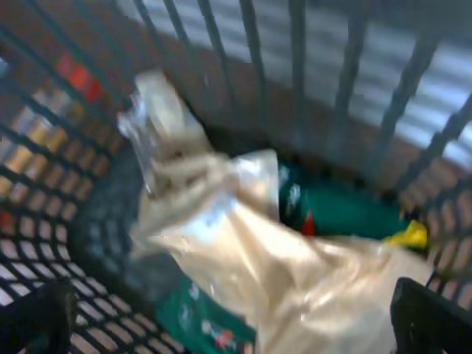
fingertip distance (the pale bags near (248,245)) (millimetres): 148
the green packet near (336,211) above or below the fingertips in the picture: above
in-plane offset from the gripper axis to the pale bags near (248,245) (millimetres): right by 9, down by 77
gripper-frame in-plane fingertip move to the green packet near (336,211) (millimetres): right by 88, down by 73
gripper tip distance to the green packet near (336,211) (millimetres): 205
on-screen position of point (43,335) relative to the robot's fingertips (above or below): below
